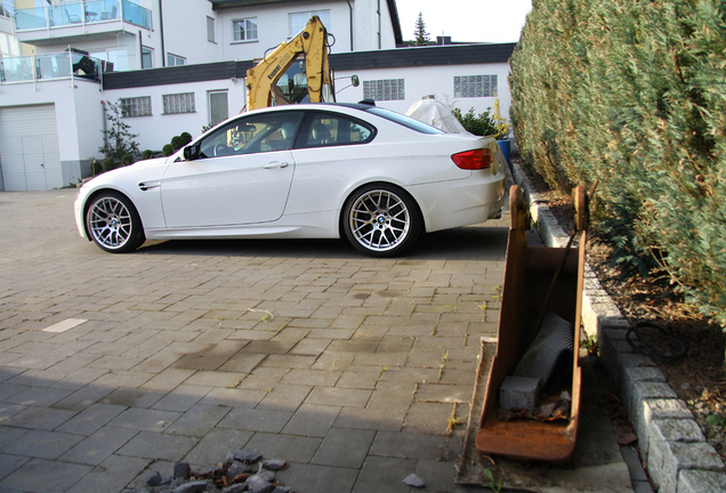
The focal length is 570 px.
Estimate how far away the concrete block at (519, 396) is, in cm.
261.5
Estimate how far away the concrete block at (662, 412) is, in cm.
236.3
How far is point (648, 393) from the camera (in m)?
2.525
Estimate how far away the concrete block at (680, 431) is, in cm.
220.3
